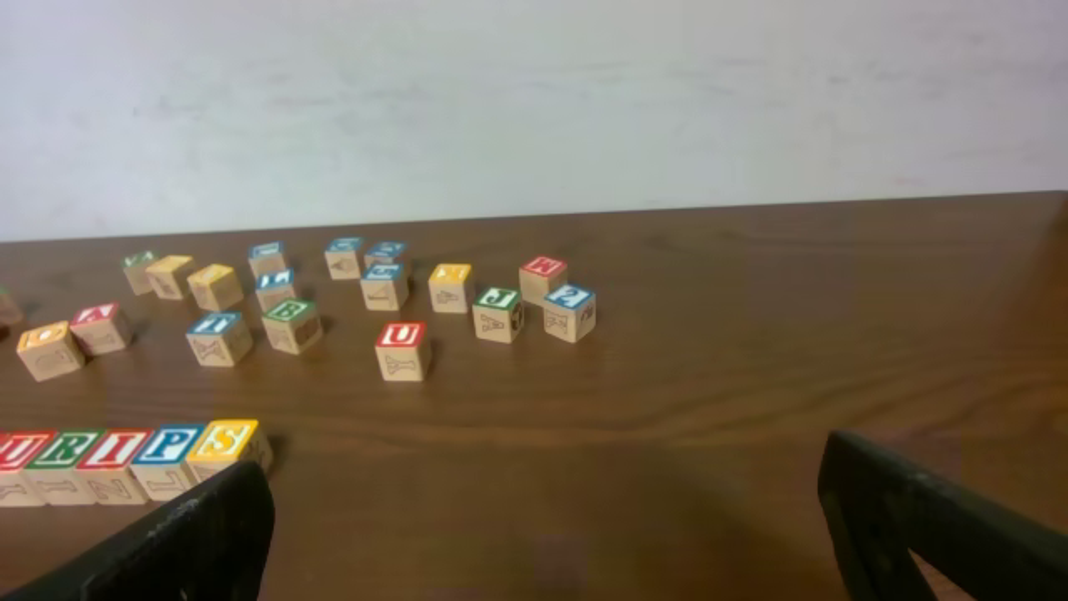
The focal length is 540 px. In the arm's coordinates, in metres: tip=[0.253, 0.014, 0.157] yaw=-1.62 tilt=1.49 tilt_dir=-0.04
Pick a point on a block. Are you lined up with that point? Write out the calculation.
Block: at (221, 339)
Spot straight below the gripper: below the picture
Gap right in the picture ~ -0.236 m
Gap up in the picture ~ 0.264 m
Picture right, in the arm's axes = (cos(yaw), sin(yaw)) = (cos(-1.62), sin(-1.62)) = (-0.049, -0.999)
Picture up, in the arm's axes = (-sin(yaw), cos(yaw)) = (0.999, -0.049)
Move = gap right * picture right + gap up * picture up = -0.236 * (-0.049, -0.999) + 0.264 * (0.999, -0.049) = (0.275, 0.223) m
Goal = tip + move = (0.253, 0.014) + (0.275, 0.223) = (0.528, 0.237) m
Distance to move = sqrt(0.275**2 + 0.223**2) = 0.354 m
Lined up (within 0.02 m)? 0.354 >= 0.02, so no
